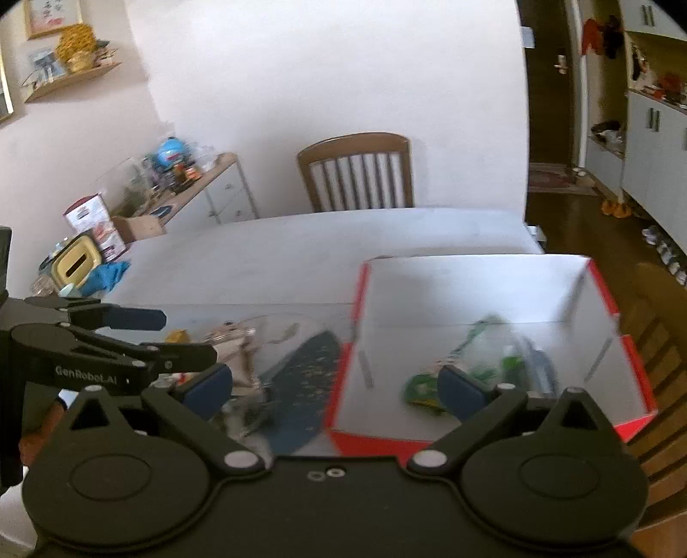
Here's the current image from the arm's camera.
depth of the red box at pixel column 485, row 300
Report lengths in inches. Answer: The camera is 14.6 inches from the red box at pixel column 485, row 300.
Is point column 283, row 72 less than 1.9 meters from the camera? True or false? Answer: True
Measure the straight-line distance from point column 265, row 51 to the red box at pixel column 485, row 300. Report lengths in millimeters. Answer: Straight line: 1271 millimeters.
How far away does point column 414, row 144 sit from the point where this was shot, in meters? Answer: It's roughly 1.194 meters from the lens.
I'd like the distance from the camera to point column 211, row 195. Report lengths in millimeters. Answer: Roughly 1181 millimeters.
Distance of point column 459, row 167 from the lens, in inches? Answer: I'd estimate 48.0 inches.
